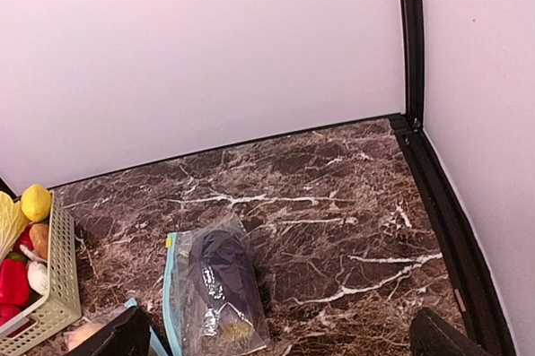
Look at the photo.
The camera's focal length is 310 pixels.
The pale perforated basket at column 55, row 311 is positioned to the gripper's left.
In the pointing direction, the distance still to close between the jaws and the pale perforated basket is 15.5 cm.
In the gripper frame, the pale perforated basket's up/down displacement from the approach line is 24.2 cm down.
